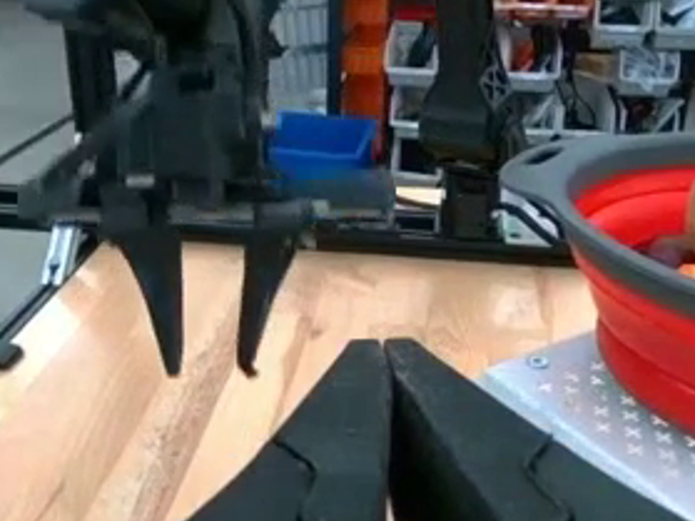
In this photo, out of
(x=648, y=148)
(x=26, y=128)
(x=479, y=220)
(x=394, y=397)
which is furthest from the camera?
(x=26, y=128)

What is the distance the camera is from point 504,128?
720 millimetres

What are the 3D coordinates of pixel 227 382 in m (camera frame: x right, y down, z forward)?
(-0.088, 0.088, 0.581)

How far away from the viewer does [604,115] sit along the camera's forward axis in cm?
233.1

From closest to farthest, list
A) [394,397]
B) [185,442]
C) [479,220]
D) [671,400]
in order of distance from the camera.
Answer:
[394,397] → [671,400] → [185,442] → [479,220]

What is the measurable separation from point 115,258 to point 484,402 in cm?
71.9

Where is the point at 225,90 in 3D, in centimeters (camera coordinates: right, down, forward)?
(-5.2, -7.1, 33.1)

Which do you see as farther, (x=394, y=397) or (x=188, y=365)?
(x=188, y=365)

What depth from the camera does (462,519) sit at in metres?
0.071

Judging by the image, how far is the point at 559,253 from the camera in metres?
0.757

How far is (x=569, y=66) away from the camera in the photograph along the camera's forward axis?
2316mm

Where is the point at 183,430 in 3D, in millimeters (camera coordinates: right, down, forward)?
(-110, 112, 530)

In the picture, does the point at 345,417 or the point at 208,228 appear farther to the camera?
the point at 208,228

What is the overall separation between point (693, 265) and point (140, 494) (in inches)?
13.15

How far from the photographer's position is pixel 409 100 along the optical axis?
2.362 metres

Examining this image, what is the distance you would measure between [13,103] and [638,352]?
4.191 metres

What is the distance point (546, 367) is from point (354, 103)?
253.4 cm

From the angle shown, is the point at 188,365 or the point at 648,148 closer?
the point at 648,148

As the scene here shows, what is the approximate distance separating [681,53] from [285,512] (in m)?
2.349

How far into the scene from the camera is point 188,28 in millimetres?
352

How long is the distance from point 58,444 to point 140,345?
124mm

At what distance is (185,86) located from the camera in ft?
1.111

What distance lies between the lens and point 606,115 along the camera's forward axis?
232.2cm
